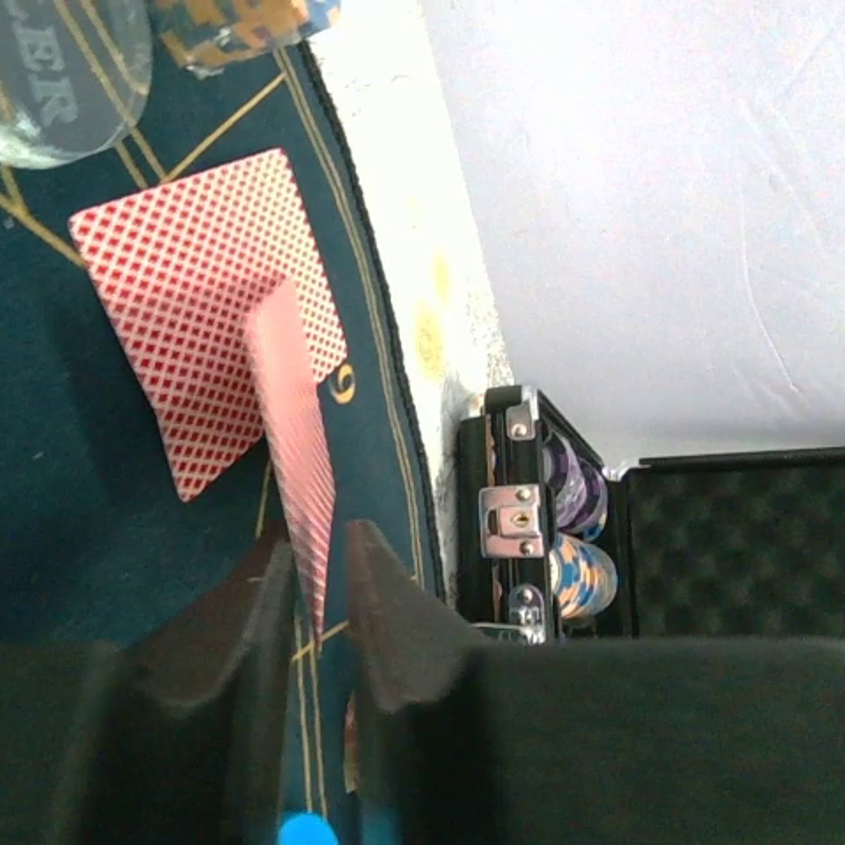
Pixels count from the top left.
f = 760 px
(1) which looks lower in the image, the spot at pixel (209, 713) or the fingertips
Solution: the spot at pixel (209, 713)
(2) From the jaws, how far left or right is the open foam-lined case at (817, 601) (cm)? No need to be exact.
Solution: right: 29
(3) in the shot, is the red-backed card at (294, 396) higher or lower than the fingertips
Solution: higher
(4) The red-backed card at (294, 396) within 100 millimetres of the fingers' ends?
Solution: yes
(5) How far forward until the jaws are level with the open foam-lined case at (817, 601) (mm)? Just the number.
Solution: 129
